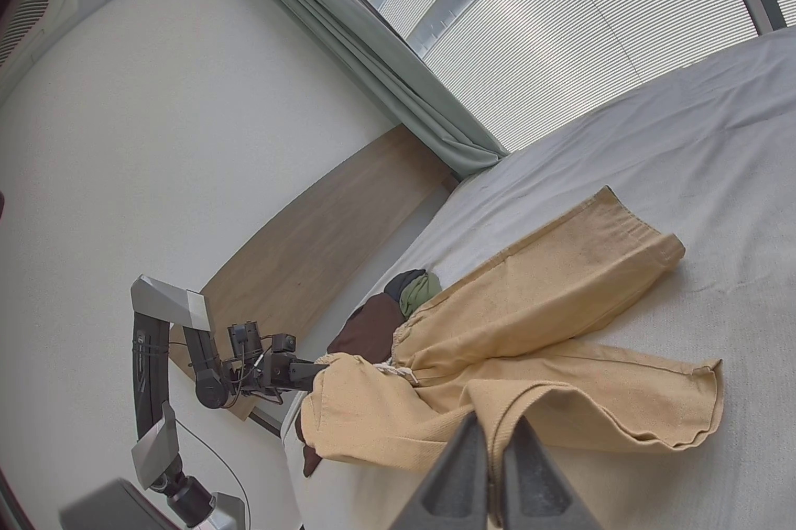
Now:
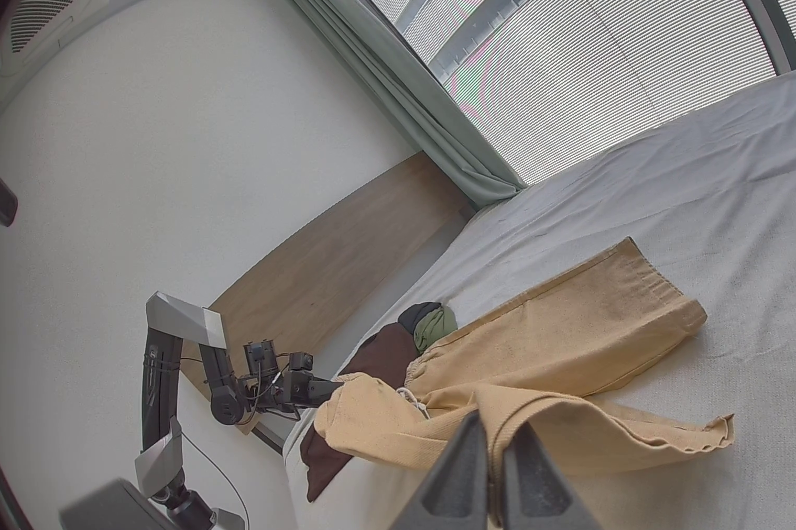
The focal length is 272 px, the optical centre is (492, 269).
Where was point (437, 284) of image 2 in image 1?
[422, 253]
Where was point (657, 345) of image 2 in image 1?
[636, 280]
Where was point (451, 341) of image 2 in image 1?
[435, 303]
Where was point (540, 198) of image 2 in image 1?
[522, 163]
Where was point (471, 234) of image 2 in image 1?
[455, 203]
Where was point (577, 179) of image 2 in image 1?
[558, 142]
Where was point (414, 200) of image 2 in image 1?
[396, 174]
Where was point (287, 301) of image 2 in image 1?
[274, 283]
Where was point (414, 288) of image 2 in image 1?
[400, 260]
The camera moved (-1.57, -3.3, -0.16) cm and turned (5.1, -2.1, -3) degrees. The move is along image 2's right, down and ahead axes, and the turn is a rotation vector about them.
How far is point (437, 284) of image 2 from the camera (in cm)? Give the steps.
Match in image 1: (422, 253)
Lens distortion: small
With the camera's turn undone = (422, 253) rotated by (-5.1, 2.1, 3) degrees = (433, 274)
Parallax in y = 274 - 284 = -10 px
Pixels from centre = 274 - 269 = 5 px
Depth = (focal length · move down - pixels from centre · move ahead) / parallax = (272 · (-3.3) - 5 · (-0.16)) / (-10) = (-897.6 - (-0.8)) / (-10) = -896.8 / (-10) = 89.7 cm
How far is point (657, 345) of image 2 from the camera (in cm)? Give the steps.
Match in image 1: (636, 280)
Lens distortion: too large to triangulate
Estimated depth ≈ 22.5 cm
